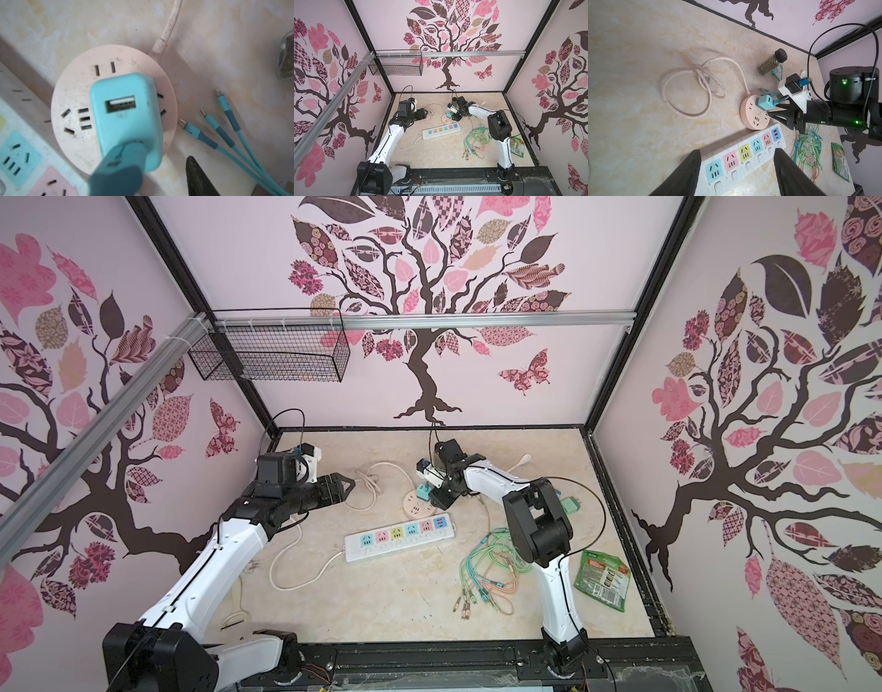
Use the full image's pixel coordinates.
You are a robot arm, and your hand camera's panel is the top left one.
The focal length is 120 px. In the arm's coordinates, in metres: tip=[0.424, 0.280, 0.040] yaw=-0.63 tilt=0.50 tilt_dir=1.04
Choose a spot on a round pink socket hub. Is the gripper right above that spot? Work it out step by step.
Round pink socket hub: at (75, 95)
Going straight down, the gripper lands at: (161, 147)
Error right in the picture ≈ -0.068 m
Error up in the picture ≈ 0.049 m
Picture right, in the arm's axes = (cos(yaw), sin(yaw)) = (cos(-0.63), sin(-0.63)) = (0.808, -0.589)
Picture up, in the arm's axes = (-sin(yaw), cos(yaw)) = (0.589, 0.808)
Move = error right × picture right + error up × picture up = -0.068 × (0.808, -0.589) + 0.049 × (0.589, 0.808) = (-0.026, 0.080) m
New position = tip + move = (0.424, 0.280) + (-0.026, 0.080) = (0.398, 0.360) m
Length of the move = √((-0.026)² + 0.080²) = 0.084 m
Lined up (within 0.02 m)? 0.084 ≥ 0.02, so no
